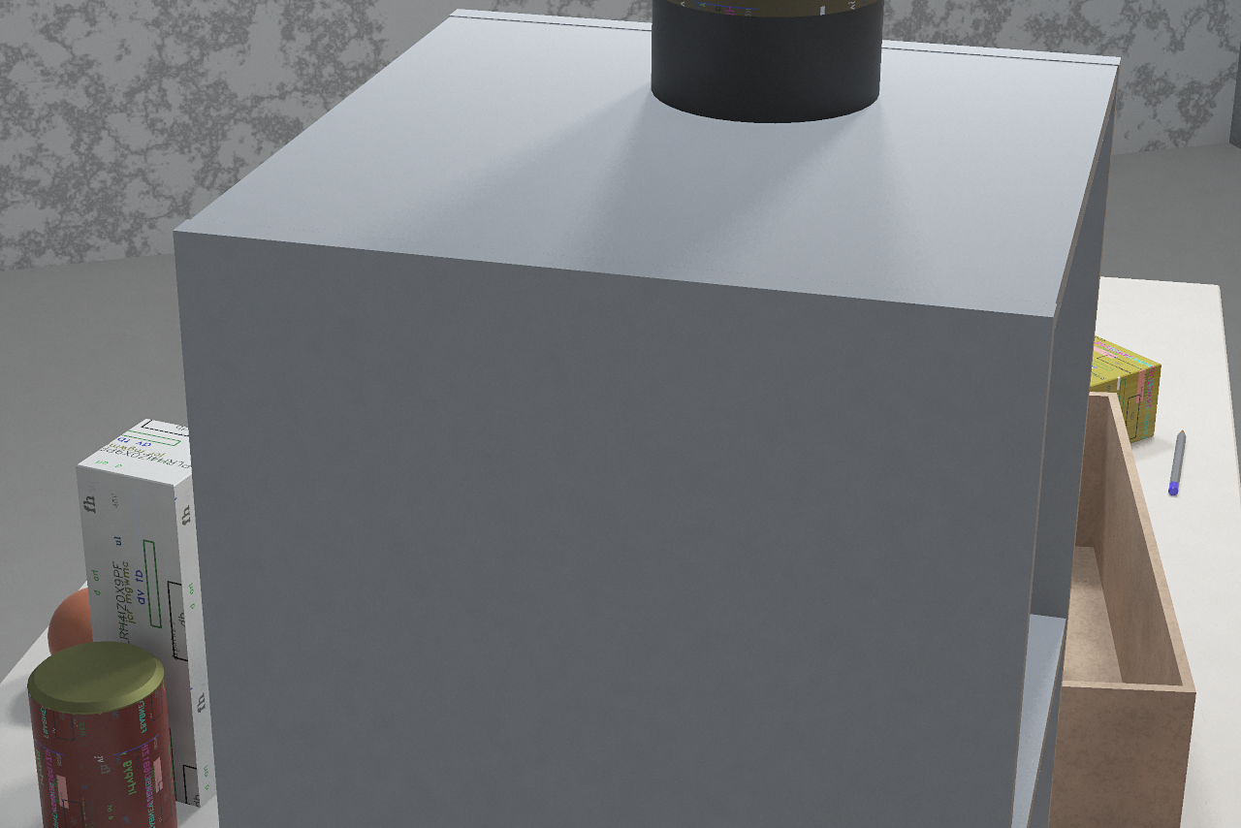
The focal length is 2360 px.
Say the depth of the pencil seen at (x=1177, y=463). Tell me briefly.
That's 5.9 ft.
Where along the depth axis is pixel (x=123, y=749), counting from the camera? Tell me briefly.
The camera is 4.2 ft from pixel (x=123, y=749).
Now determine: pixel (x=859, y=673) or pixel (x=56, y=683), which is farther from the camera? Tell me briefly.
Probably pixel (x=56, y=683).
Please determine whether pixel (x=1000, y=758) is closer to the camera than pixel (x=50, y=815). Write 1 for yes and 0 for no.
1
